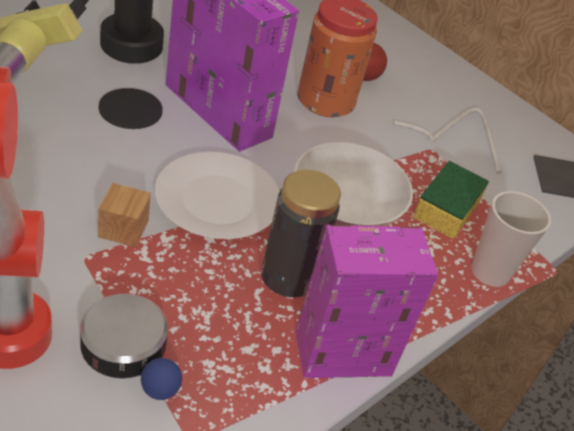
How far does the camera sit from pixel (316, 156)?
roughly 1.040 m
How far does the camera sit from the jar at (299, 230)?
roughly 0.833 m
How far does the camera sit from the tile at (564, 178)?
roughly 1.153 m
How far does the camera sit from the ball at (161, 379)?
roughly 0.765 m
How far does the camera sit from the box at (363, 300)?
roughly 0.758 m
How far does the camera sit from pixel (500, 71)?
roughly 1.303 m
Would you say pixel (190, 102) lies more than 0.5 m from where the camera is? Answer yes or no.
yes
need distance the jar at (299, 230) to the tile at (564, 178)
roughly 0.503 m
